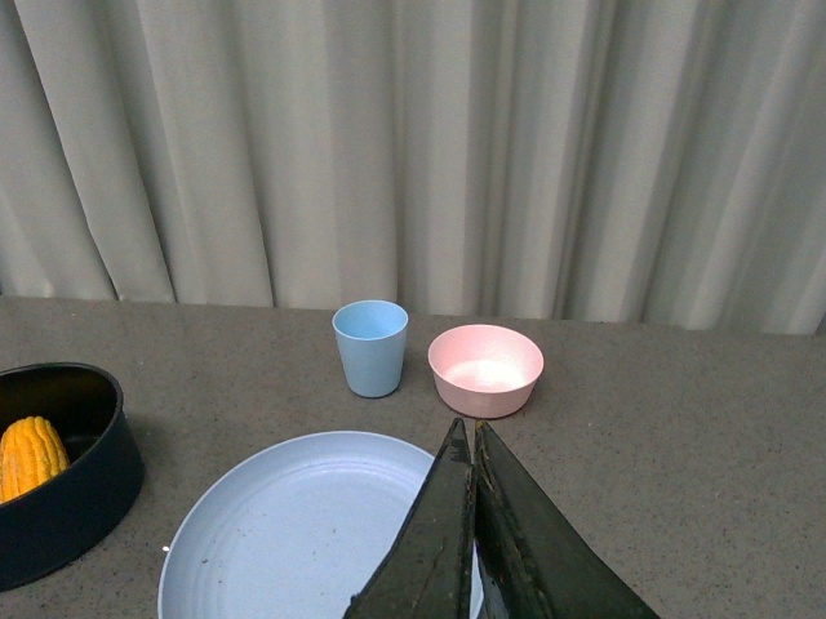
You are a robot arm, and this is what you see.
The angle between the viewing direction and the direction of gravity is 60°.
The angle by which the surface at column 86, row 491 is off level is 84°.
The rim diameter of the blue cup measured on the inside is 7.4 cm.
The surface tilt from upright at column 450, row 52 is 2°.
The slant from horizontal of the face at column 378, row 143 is 90°.
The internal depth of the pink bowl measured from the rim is 4.2 cm.
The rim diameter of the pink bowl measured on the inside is 11.8 cm.
